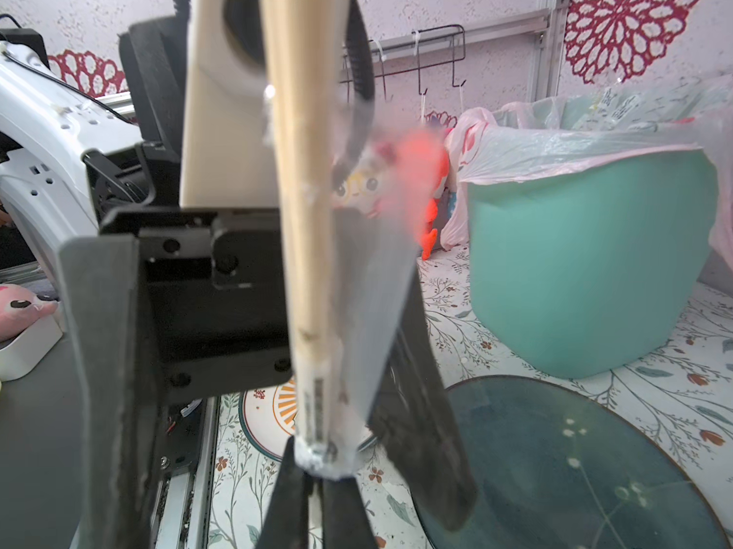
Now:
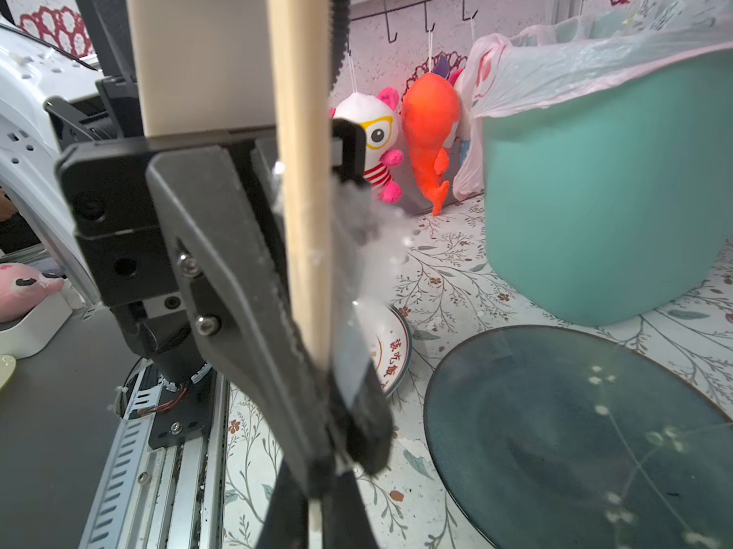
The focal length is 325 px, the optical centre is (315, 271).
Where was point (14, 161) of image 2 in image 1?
[33, 193]
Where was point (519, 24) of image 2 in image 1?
[503, 92]
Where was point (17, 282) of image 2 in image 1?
[12, 304]
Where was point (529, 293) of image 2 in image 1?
[509, 343]
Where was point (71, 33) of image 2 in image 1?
[91, 74]
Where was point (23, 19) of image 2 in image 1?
[49, 59]
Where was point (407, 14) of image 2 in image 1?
[403, 77]
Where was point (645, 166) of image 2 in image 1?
[608, 240]
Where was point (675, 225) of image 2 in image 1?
[637, 291]
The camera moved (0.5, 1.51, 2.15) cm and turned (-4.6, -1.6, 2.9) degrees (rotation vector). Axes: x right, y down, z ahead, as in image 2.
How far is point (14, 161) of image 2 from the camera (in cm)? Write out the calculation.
In image 1: (33, 193)
Lens distortion: small, but non-square pixels can throw off triangulation
Depth by eye ≈ 29.0 cm
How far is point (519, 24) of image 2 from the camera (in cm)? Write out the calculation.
In image 1: (503, 92)
Lens distortion: small, but non-square pixels can throw off triangulation
Depth by eye ≈ 60.4 cm
